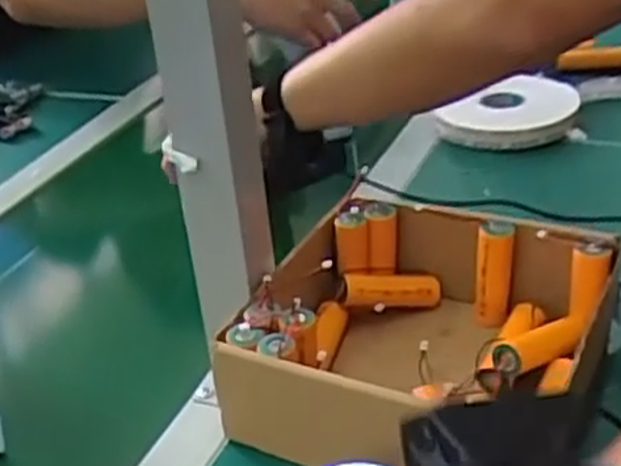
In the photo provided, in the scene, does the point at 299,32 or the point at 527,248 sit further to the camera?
the point at 299,32

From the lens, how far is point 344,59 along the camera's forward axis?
2.177ft

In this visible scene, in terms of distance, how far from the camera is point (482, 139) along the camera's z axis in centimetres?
87.8

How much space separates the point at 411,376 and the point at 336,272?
0.272ft

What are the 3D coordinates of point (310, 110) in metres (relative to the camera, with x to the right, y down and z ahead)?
(-0.001, -0.097, 0.731)

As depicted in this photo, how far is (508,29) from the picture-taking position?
0.601 metres

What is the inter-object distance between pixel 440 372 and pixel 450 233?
0.302 ft

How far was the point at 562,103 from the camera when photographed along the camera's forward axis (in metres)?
1.000

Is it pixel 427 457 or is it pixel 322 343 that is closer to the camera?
pixel 427 457

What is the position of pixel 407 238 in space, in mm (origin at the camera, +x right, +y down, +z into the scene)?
(65, 4, 626)

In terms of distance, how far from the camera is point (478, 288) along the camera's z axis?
0.616 m

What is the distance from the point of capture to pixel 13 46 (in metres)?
1.110

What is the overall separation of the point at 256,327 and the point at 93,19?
65.6cm

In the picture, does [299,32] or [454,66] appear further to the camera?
[299,32]

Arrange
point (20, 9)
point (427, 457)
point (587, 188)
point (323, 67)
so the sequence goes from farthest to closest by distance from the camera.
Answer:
point (20, 9) > point (587, 188) > point (323, 67) > point (427, 457)

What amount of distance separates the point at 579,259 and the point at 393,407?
0.181 meters

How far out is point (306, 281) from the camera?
1.787 feet

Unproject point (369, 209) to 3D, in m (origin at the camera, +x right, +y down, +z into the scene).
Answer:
(0.039, -0.016, 0.626)

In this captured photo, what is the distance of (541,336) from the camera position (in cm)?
56.2

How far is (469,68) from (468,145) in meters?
0.280

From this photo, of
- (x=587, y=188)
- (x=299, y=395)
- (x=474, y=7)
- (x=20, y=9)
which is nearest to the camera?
(x=299, y=395)

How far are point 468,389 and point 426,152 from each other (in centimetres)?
40.5

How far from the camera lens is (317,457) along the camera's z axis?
505mm
